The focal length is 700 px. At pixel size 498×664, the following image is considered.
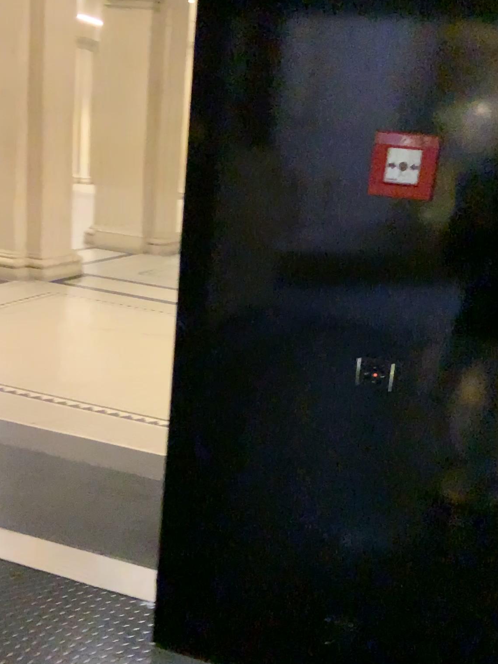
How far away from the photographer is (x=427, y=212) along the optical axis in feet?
4.91

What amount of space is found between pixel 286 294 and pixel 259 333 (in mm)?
120

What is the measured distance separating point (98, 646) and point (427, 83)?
176cm

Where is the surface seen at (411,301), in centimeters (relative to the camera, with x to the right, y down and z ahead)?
(36, -7, 154)

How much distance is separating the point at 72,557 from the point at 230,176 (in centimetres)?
152

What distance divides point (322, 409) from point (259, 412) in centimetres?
16

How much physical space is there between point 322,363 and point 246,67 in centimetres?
69

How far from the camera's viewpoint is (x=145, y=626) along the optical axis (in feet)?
7.09

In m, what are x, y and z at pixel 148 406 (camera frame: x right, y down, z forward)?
(-0.56, 0.41, 3.88)

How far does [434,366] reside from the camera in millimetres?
1559

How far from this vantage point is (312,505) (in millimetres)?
1734

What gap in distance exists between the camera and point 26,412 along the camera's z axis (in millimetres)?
3697

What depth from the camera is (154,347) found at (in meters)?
4.88

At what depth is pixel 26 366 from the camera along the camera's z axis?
434cm

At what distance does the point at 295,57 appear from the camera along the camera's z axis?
1.52 meters

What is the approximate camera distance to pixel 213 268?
169cm

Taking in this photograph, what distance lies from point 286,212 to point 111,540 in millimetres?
1541

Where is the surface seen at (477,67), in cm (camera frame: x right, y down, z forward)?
(46, -53, 140)
